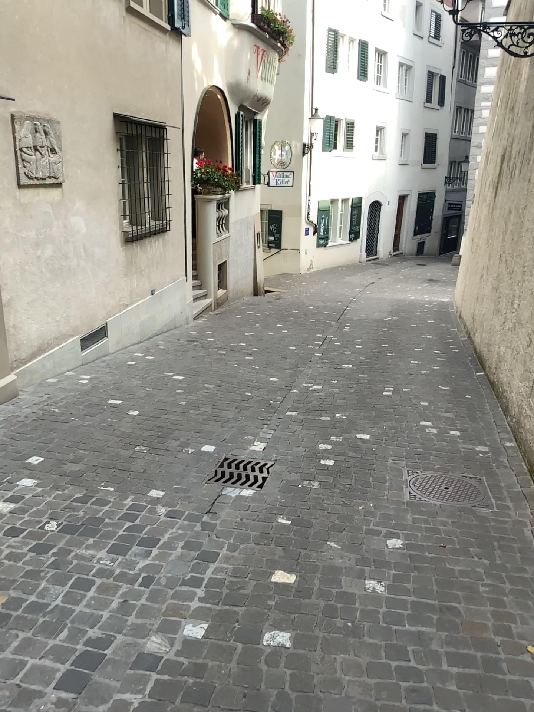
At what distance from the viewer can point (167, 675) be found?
2.06 meters

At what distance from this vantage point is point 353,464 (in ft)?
13.4

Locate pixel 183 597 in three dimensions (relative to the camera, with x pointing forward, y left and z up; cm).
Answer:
(252, 35, -106)

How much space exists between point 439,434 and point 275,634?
276cm

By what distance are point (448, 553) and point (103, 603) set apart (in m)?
1.66

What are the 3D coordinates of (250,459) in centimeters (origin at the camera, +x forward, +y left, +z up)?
(413, 11, -77)

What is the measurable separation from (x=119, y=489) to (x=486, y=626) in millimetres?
2110

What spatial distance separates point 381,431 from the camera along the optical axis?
4.70 metres

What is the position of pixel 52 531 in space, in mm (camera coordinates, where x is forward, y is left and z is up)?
(2982, 1073, -922)

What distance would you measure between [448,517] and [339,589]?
3.40 ft

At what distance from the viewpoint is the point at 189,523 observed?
3.18m

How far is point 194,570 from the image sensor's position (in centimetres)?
273

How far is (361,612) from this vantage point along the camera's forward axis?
96.3 inches

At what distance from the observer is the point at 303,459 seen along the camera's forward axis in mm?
4160

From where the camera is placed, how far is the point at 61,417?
467cm

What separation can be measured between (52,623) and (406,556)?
164 cm

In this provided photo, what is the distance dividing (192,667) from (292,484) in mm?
1717

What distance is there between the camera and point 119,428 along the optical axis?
4.53 metres
